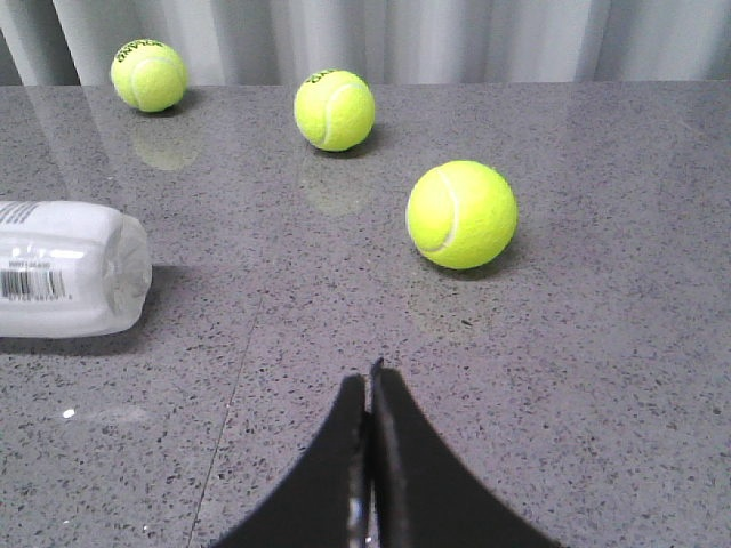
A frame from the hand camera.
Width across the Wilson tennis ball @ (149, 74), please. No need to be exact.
Approximately 66 millimetres.
